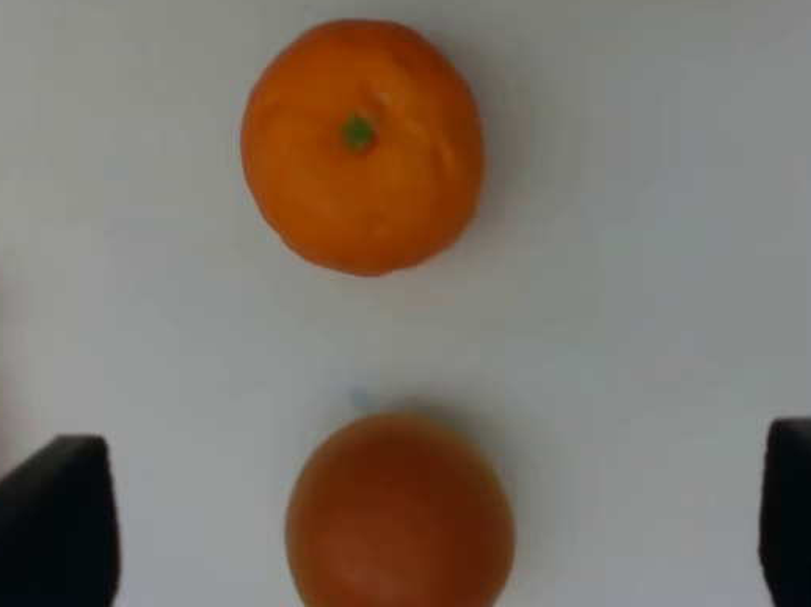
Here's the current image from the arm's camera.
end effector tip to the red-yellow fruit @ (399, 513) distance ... 146 mm.
